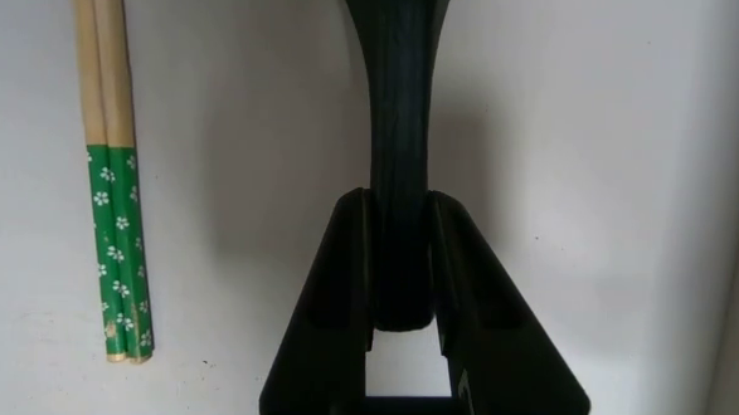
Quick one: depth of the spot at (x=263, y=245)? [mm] That's 155 mm.
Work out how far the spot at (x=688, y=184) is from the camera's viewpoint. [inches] Around 6.1 in.
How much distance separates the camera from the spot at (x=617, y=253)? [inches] Maybe 6.3 in.
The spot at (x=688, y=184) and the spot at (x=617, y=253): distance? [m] About 0.036 m.
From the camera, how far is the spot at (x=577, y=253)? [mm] 159 mm.
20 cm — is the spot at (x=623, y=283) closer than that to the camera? Yes
